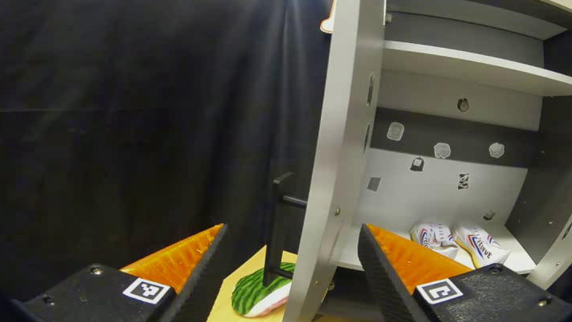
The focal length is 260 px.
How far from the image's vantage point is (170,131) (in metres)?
0.673

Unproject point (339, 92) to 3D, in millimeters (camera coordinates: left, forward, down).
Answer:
(-30, 135, -43)

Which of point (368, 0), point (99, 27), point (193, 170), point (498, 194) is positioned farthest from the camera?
point (193, 170)

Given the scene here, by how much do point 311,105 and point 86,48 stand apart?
0.847 meters

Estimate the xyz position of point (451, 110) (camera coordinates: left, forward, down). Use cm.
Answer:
(-43.2, 55.3, -13.1)

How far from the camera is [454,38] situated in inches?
19.15

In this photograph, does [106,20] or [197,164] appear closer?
[106,20]

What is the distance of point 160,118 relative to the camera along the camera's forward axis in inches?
24.73

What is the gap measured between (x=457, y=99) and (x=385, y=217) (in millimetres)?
429

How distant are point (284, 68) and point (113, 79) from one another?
28.95 inches

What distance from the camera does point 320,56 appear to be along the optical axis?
37.43 inches

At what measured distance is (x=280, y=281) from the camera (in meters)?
0.651

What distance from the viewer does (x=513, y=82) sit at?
1.208ft

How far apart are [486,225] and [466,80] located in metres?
0.485

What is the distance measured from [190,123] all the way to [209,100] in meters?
0.114

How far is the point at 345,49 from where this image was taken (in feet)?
0.414

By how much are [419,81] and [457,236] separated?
47.3cm

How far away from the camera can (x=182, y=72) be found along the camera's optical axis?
64.4 centimetres

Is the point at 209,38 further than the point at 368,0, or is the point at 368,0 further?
the point at 209,38

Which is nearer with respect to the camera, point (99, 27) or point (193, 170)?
point (99, 27)

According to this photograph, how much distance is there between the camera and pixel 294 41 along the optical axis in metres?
0.978

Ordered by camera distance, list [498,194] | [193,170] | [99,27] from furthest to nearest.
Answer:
[193,170]
[498,194]
[99,27]

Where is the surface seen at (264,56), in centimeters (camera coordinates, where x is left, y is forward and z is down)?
(8.8, 93.1, -46.5)
